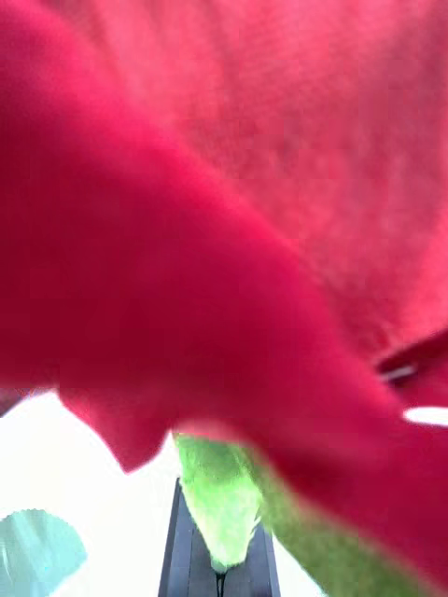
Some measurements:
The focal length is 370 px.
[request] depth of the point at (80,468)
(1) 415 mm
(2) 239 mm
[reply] (1) 415 mm
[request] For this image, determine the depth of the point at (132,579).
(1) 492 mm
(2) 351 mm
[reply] (2) 351 mm
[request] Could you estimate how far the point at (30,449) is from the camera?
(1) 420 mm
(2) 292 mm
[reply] (1) 420 mm
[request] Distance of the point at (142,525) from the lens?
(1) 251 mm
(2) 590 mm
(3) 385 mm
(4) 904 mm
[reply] (3) 385 mm
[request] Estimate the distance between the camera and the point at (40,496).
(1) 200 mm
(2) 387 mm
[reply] (2) 387 mm
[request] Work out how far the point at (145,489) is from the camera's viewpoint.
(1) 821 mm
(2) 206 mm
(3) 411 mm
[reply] (3) 411 mm
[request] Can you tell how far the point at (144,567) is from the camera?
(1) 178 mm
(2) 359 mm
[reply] (2) 359 mm
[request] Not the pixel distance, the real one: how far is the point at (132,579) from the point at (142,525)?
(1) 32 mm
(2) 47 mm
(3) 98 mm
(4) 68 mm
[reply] (2) 47 mm
